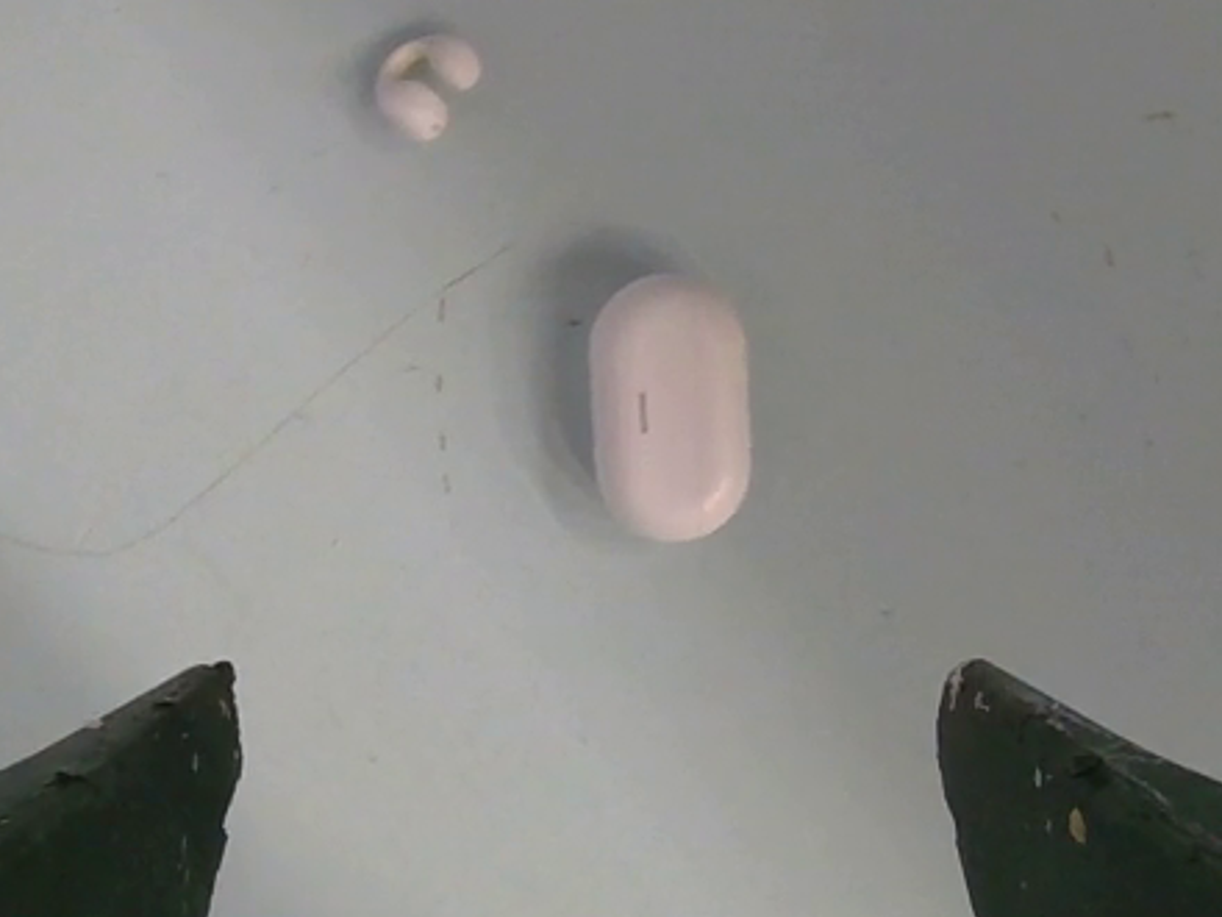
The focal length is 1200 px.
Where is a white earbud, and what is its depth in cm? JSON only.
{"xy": [437, 56], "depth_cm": 30.0}
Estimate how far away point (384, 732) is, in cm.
33.3
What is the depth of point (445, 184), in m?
0.311
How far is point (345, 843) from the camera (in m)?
0.337
